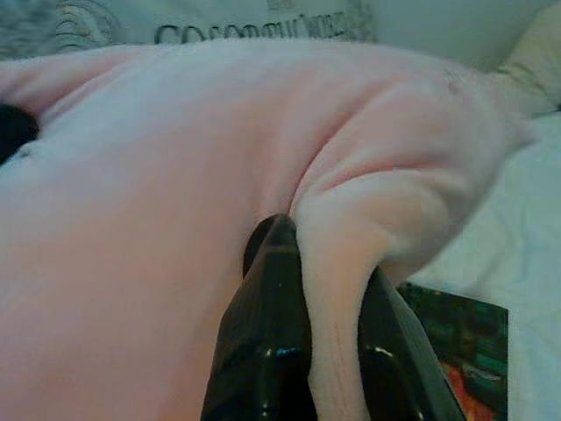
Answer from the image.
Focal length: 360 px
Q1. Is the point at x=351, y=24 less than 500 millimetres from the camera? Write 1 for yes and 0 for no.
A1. 0

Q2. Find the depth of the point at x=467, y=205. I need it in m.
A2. 0.108 metres

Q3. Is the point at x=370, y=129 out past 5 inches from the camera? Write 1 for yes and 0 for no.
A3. 0

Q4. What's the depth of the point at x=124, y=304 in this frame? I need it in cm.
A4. 8.6 centimetres

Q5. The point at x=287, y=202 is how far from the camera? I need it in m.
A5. 0.106 metres

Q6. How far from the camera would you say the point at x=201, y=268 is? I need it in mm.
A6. 94 millimetres

